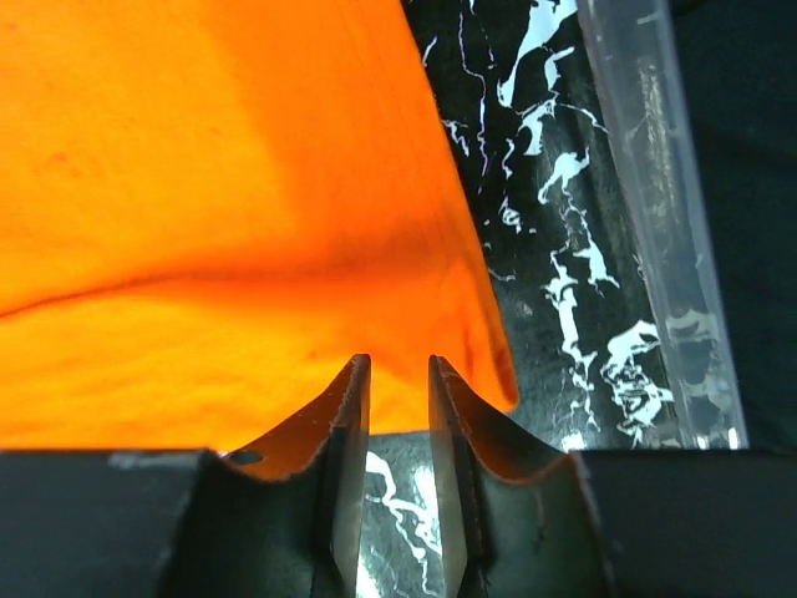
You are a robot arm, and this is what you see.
- Is the orange cloth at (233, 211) to the gripper's left or to its right?
- Left.
- How far back from the lens is the orange cloth?
- About 196 millimetres.
